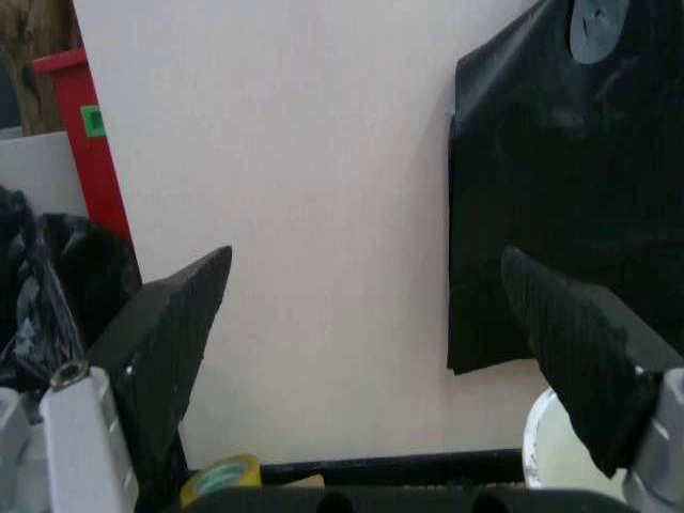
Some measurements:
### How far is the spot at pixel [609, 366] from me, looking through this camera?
0.081m

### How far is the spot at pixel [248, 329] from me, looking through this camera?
0.537m

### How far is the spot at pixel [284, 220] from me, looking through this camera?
0.487m

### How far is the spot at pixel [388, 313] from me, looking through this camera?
0.524m

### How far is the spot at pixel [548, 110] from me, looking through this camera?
0.395m

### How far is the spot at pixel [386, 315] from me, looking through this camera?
0.526m

